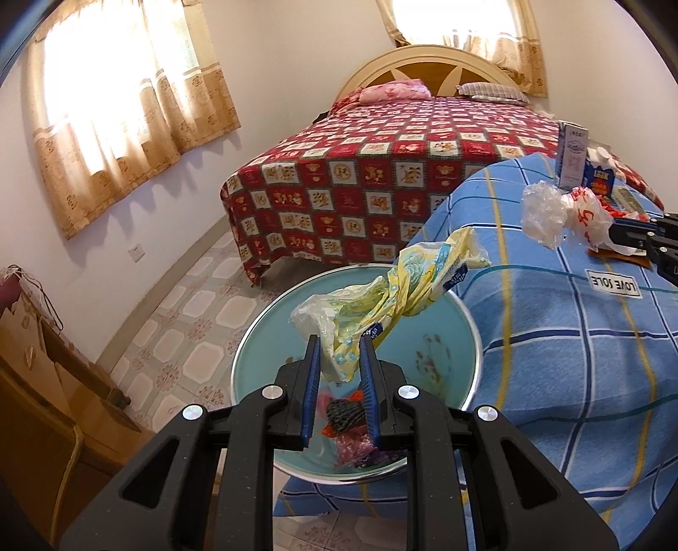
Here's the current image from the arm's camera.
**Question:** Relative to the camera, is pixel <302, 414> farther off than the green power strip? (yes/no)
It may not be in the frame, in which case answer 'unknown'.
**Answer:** unknown

**Question:** What's farther from the viewpoint: pixel <154, 334> or pixel <490, 386>?
**Answer:** pixel <154, 334>

**Question:** Tell me the distance from the viewpoint to the arched wooden headboard. [cm] Round it. It may not be in the frame, in which case answer 'unknown'.
**Answer:** around 172 cm

